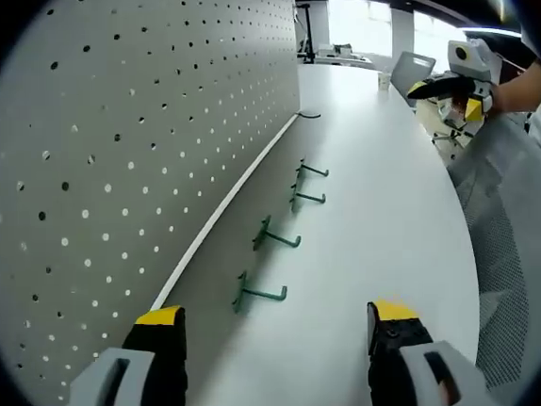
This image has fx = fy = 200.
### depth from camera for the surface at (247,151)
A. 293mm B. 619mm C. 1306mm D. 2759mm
A. 293mm

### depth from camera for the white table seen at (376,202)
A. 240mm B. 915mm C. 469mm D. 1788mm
A. 240mm

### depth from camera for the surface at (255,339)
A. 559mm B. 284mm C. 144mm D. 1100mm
C. 144mm

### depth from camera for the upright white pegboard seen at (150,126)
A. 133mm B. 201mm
A. 133mm

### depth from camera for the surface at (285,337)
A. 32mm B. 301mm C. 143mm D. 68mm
C. 143mm

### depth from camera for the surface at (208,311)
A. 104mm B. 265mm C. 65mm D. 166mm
D. 166mm

